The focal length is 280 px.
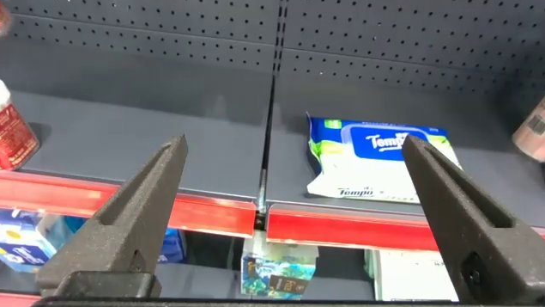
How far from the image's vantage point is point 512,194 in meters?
0.38

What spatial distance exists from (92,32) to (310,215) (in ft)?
1.65

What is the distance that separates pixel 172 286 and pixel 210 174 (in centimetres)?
43.2

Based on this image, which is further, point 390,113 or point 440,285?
point 440,285

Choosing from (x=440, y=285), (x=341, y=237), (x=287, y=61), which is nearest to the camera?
(x=341, y=237)

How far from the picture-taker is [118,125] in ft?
1.27

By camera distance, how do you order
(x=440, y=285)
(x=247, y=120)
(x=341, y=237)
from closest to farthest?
(x=341, y=237) < (x=247, y=120) < (x=440, y=285)

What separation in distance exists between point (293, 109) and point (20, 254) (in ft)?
2.02

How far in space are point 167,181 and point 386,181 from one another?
10.80 inches

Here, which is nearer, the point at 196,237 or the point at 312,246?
the point at 312,246

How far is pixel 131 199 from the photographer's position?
0.284 feet

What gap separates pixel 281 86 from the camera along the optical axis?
0.51m

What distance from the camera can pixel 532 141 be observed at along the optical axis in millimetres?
435

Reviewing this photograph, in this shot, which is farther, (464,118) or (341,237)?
(464,118)

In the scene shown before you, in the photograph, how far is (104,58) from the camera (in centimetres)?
51.2

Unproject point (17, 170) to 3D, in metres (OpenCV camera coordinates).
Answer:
(-0.286, 0.019, 0.319)

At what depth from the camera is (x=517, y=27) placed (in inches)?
18.54

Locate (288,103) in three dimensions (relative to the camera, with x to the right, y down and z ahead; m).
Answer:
(0.028, -0.082, 0.472)

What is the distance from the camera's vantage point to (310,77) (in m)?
0.54

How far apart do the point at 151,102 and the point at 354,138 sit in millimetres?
302

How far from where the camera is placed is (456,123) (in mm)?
482

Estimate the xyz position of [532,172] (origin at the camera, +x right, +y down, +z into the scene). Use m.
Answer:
(0.382, 0.028, 0.417)

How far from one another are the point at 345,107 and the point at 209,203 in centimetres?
28.5
